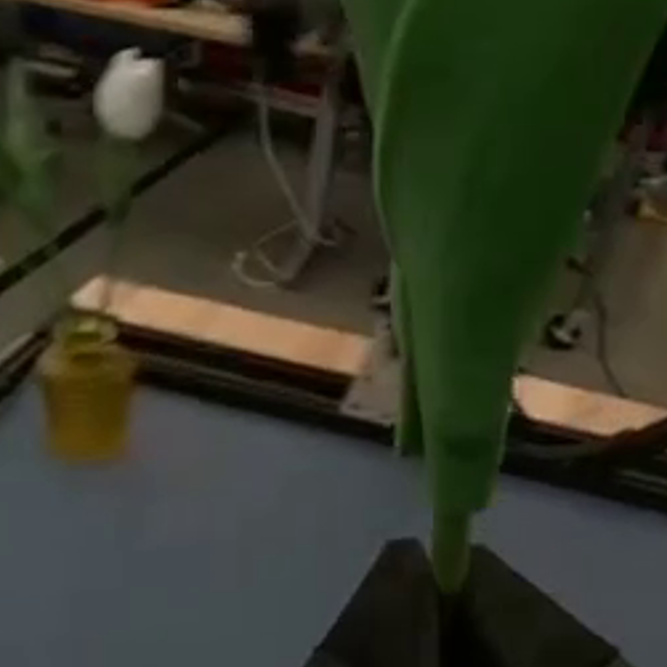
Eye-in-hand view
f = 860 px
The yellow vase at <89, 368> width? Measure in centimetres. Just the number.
6.6
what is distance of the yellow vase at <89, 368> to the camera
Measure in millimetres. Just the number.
652
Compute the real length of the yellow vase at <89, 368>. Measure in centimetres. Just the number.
11.5
